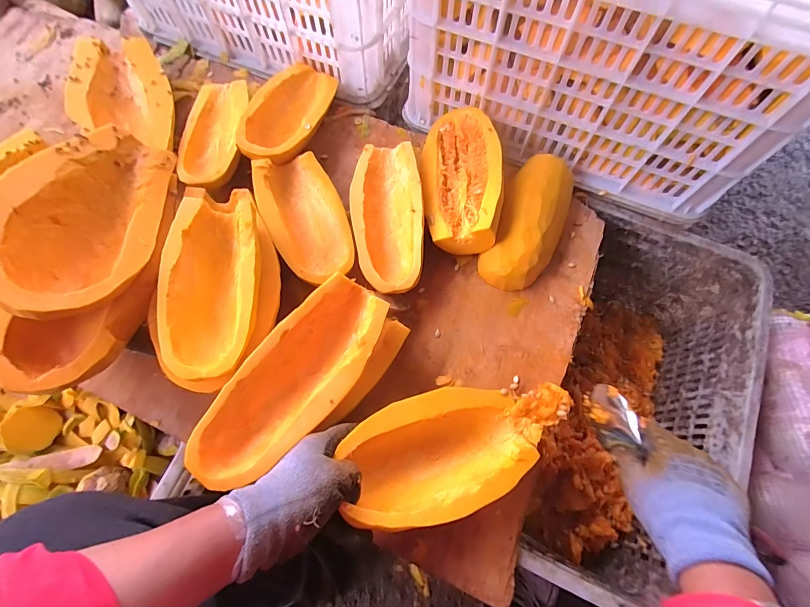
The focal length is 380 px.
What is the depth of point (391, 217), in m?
0.52
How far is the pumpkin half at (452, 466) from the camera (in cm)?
41.9
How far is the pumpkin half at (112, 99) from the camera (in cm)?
59.8
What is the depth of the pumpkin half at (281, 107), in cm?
60.1
